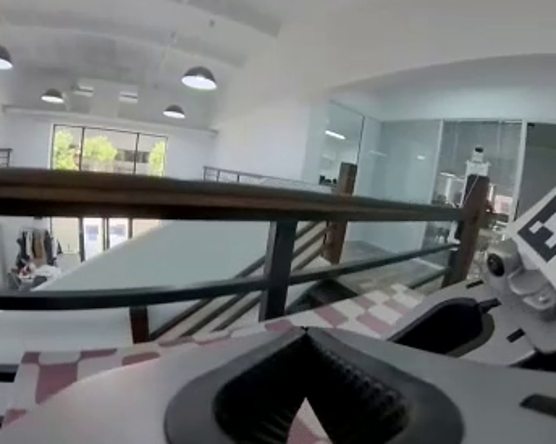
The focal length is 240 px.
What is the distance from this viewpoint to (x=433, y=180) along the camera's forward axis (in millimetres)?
3639

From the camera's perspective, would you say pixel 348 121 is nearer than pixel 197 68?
No

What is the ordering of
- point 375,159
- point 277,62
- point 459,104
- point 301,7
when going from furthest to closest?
point 375,159 → point 277,62 → point 301,7 → point 459,104

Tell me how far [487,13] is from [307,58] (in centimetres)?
252.9

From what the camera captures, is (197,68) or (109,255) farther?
(197,68)

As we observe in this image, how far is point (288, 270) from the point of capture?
0.63 metres

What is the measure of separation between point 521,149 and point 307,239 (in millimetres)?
3298

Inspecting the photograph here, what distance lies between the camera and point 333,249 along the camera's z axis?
2.92m

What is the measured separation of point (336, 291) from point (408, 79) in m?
2.55

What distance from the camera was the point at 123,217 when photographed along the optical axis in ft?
1.44

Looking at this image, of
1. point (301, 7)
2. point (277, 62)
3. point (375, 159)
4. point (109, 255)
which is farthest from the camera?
point (375, 159)

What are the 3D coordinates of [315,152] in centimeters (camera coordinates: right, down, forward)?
(60.5, -113.2, 381.9)

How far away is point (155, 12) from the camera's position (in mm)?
3363

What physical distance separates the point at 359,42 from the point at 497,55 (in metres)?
1.63

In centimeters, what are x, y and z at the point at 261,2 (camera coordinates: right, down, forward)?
(-37.1, -363.5, 320.5)

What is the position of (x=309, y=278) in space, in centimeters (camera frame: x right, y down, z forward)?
(9.4, 17.3, 72.8)

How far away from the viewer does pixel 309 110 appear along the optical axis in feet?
11.73

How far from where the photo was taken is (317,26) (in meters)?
3.02

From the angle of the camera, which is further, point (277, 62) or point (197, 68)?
point (277, 62)

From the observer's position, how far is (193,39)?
4.42m

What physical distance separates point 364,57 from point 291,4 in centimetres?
198.8

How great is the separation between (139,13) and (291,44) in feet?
9.67

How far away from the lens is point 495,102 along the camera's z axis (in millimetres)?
2115
